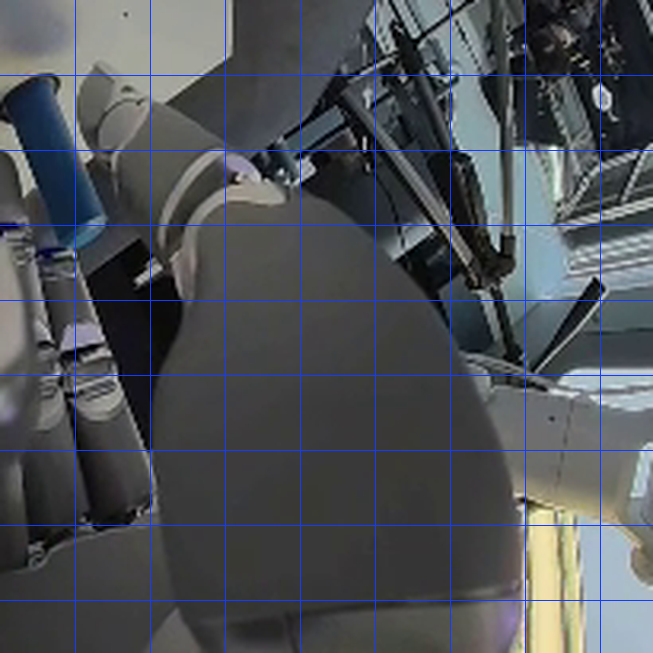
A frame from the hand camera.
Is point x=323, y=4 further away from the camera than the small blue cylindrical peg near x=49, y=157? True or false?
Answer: true
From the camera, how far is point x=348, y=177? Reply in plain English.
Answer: Maybe 148.6 cm.
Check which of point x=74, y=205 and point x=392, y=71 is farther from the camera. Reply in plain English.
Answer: Point x=392, y=71 is the more distant one.
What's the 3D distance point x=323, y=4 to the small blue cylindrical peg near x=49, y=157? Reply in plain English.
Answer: ~21.0 cm
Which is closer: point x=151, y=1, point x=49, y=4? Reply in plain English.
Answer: Point x=49, y=4, by the look of it.
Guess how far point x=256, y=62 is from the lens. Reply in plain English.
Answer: It's about 25.6 cm away.
